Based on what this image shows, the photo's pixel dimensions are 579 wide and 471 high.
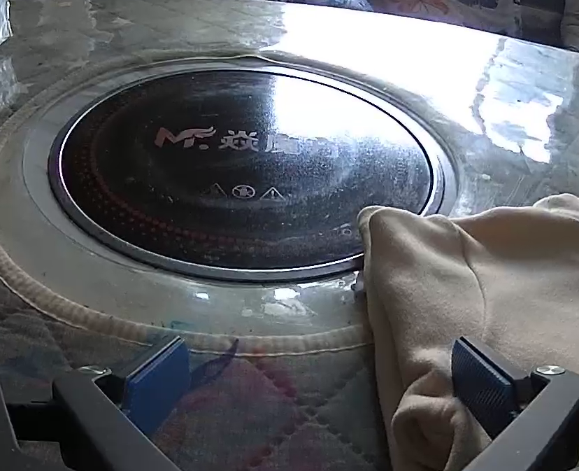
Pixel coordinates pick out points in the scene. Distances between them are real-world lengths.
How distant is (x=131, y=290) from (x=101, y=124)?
148 mm

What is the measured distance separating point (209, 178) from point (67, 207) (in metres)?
0.077

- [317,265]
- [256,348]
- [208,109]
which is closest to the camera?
[256,348]

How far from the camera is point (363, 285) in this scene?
0.224m

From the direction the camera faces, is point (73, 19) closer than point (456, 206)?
No

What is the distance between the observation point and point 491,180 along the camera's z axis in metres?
0.300

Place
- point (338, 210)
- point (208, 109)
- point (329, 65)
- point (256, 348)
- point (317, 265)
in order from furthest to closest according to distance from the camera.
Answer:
point (329, 65)
point (208, 109)
point (338, 210)
point (317, 265)
point (256, 348)

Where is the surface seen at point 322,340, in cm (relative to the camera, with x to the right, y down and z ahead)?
(1.2, 4.0, 19.6)

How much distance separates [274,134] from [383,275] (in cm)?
15.1

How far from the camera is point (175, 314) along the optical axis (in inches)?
7.80

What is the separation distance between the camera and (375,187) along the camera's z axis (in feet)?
0.941

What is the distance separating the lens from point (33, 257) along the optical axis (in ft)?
0.691

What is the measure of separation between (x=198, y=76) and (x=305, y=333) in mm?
252

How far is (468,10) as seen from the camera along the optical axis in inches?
70.01

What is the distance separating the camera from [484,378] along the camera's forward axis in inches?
4.62

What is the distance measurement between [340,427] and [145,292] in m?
0.094

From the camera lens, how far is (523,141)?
0.350 m

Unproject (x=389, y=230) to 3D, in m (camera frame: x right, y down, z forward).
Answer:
(0.041, -0.002, 0.210)

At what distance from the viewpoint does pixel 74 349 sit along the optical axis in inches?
6.96

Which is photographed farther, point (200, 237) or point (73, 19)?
point (73, 19)

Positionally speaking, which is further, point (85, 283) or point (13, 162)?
point (13, 162)

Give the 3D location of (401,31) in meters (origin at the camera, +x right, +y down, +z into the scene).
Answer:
(0.122, -0.226, 0.535)

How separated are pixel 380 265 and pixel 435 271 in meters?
0.022
